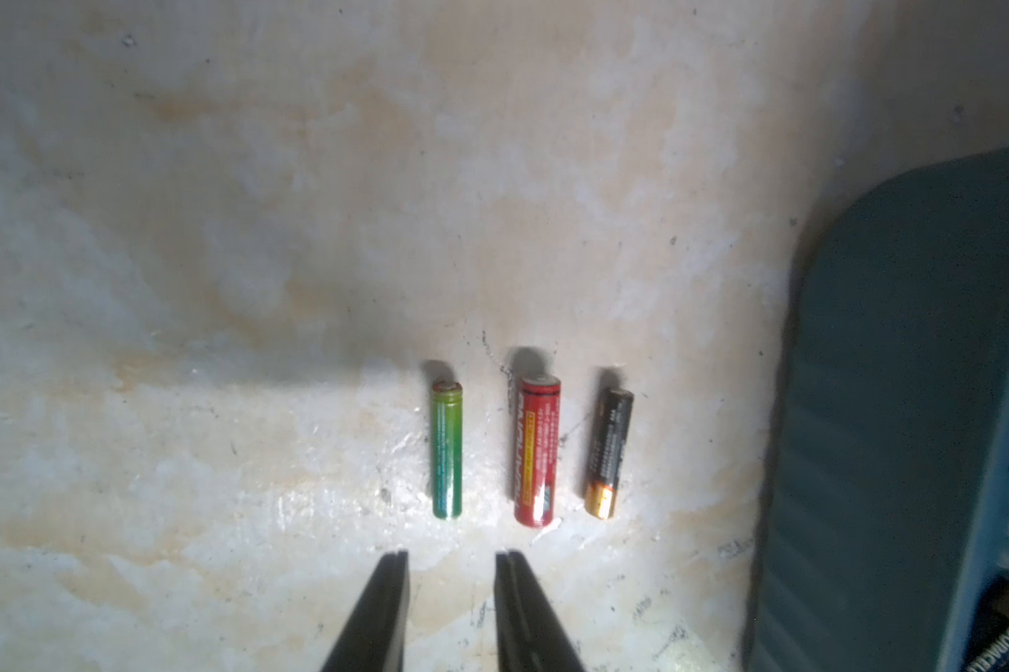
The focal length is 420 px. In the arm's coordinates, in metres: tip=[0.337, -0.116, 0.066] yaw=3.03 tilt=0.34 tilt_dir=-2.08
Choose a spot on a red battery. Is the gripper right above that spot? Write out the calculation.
Red battery: pixel (537, 418)
Spot straight below the gripper: (445, 477)
Gap right in the picture ≈ 0.029 m
Gap up in the picture ≈ 0.019 m
Picture right, in the arm's axes = (cos(yaw), sin(yaw)) = (cos(3.03), sin(3.03)) = (-0.994, 0.111)
Picture up, in the arm's axes = (-sin(yaw), cos(yaw)) = (-0.111, -0.994)
Move = gap right × picture right + gap up × picture up = 0.029 × (-0.994, 0.111) + 0.019 × (-0.111, -0.994) = (-0.031, -0.016) m
Target = tip + move = (0.337, -0.116) + (-0.031, -0.016) = (0.306, -0.132) m
Distance to move = √((-0.031)² + (-0.016)²) = 0.035 m
Lined up (within 0.02 m)? 0.035 ≥ 0.02, so no
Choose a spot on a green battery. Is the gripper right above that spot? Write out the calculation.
Green battery: pixel (446, 392)
Spot straight below the gripper: (445, 477)
Gap right in the picture ≈ 0.000 m
Gap up in the picture ≈ 0.028 m
Picture right, in the arm's axes = (cos(yaw), sin(yaw)) = (cos(3.03), sin(3.03)) = (-0.994, 0.111)
Picture up, in the arm's axes = (-sin(yaw), cos(yaw)) = (-0.111, -0.994)
Move = gap right × picture right + gap up × picture up = 0.000 × (-0.994, 0.111) + 0.028 × (-0.111, -0.994) = (-0.003, -0.028) m
Target = tip + move = (0.337, -0.116) + (-0.003, -0.028) = (0.334, -0.144) m
Distance to move = √((-0.003)² + (-0.028)²) = 0.028 m
Lined up (within 0.02 m)? 0.028 ≥ 0.02, so no
